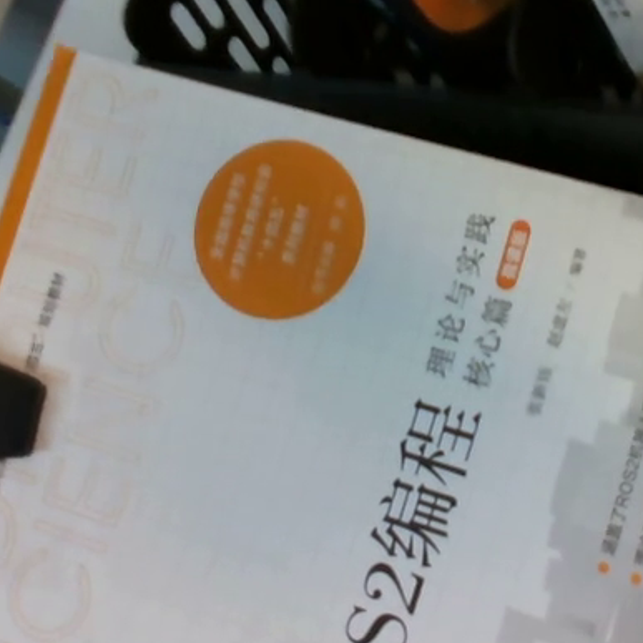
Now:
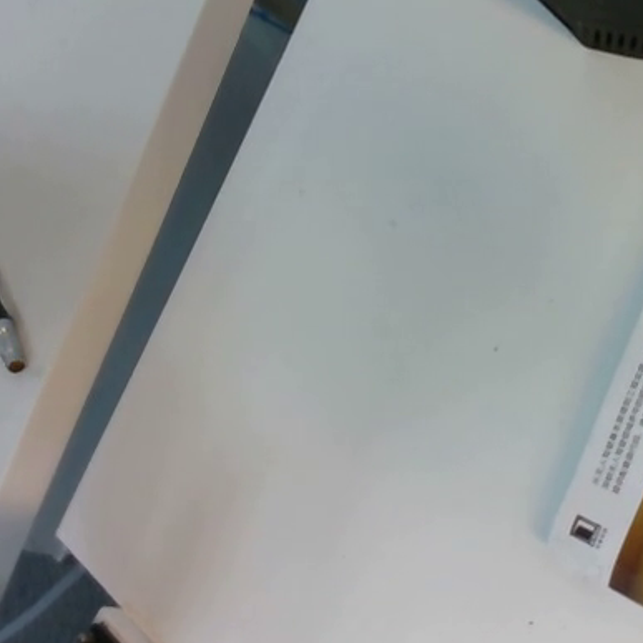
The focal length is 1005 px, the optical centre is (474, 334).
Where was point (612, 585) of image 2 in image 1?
out of view
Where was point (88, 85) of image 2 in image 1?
out of view
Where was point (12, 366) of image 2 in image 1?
out of view
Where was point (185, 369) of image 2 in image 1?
out of view
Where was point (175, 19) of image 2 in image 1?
out of view
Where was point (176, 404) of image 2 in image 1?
out of view
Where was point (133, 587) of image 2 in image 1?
out of view
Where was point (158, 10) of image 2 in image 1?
out of view
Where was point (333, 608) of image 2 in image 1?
out of view
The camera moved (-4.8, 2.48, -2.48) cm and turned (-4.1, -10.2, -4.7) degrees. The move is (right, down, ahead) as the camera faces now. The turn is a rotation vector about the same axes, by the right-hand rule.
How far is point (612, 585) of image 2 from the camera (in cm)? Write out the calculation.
Match in image 1: out of view, so can't triangulate
Depth by eye ~ 36.0 cm
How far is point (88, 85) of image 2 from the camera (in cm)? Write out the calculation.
Match in image 1: out of view, so can't triangulate
Depth by eye ~ 71.3 cm
